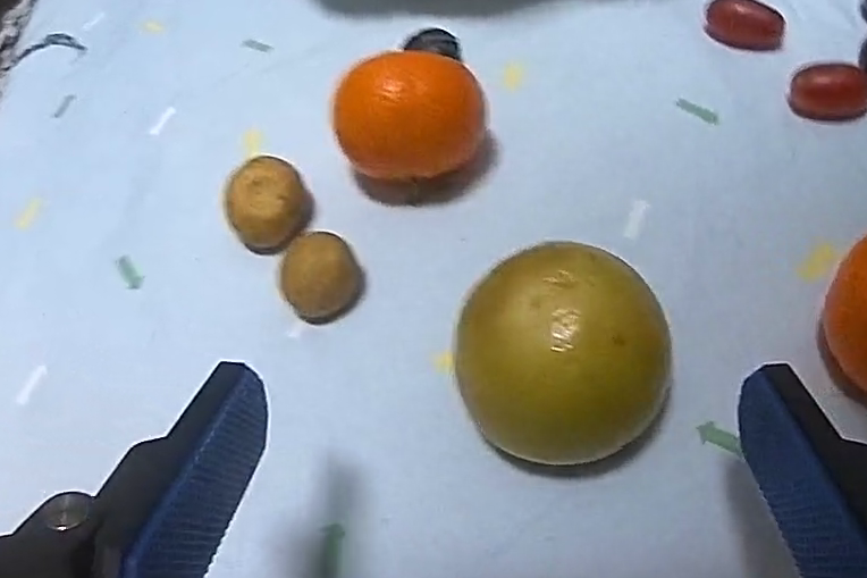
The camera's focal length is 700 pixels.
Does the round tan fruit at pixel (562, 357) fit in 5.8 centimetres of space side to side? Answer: Yes
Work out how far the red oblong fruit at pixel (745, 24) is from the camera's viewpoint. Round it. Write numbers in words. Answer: Twenty-four centimetres
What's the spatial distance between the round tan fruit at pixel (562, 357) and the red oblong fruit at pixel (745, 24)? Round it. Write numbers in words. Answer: Sixteen centimetres
